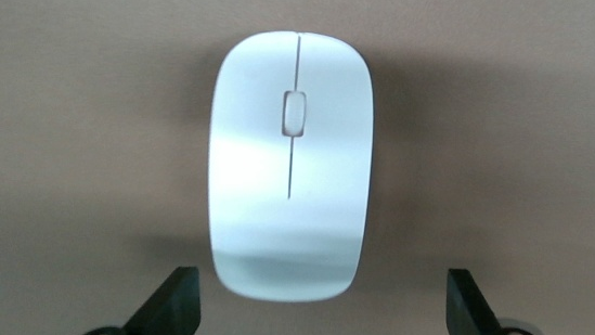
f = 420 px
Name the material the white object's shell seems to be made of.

Smooth, glossy plastic

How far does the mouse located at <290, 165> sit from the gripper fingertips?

Roughly 0.049 meters.

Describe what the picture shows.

A white computer mouse with a scroll wheel lies on a plain brownish surface, with two dark gripper fingers visible at the bottom edge.

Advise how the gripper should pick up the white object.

Grip gently across its narrow sides

